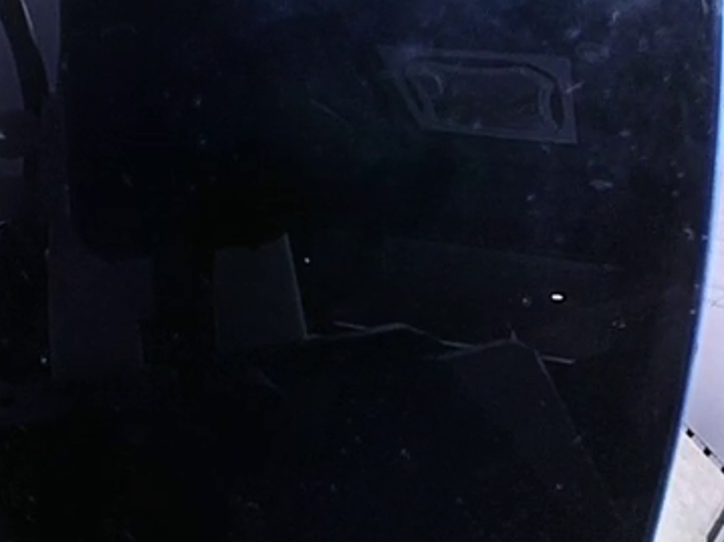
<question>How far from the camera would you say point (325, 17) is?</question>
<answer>I'd say 2.0 inches.</answer>
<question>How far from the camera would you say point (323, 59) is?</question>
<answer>I'd say 2.0 inches.</answer>
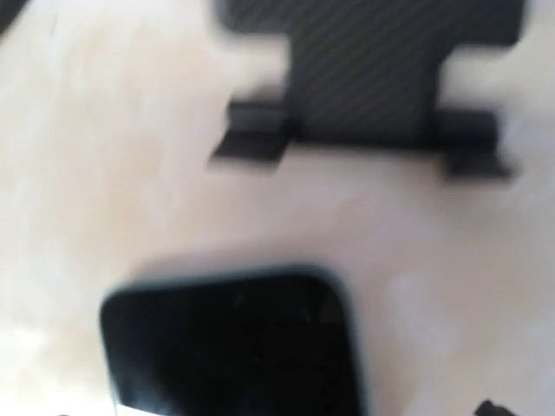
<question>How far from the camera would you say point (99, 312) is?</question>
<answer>I'd say 5.0 inches.</answer>
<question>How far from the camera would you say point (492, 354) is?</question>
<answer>I'd say 4.2 inches.</answer>
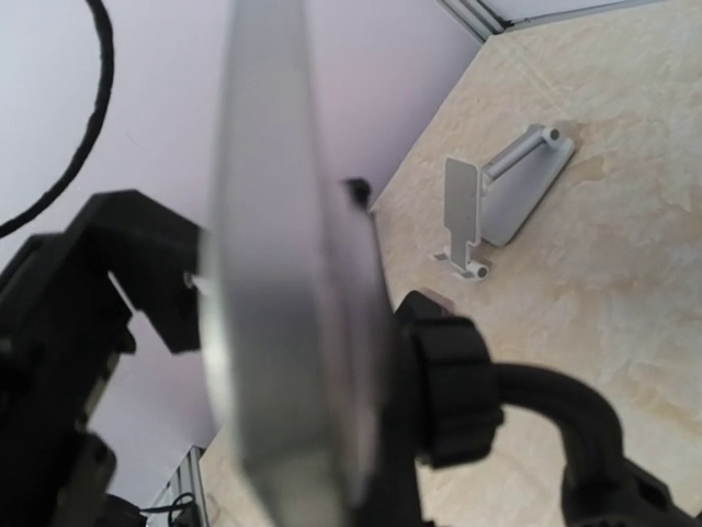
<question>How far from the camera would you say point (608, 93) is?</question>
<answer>I'd say 17.5 inches.</answer>
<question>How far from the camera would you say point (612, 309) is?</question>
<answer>I'd say 12.9 inches.</answer>
